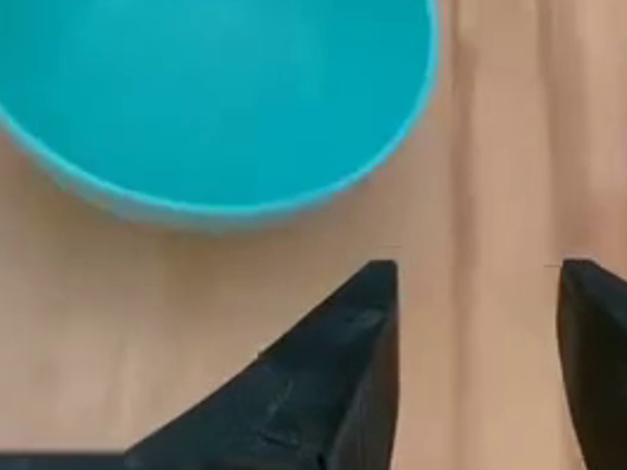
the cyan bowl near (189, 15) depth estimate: 0.293m
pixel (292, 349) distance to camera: 0.079m
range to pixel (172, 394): 0.264m
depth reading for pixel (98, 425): 0.256m
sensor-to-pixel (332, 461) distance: 0.063m
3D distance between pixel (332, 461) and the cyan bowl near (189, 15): 0.256m
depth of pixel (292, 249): 0.291m
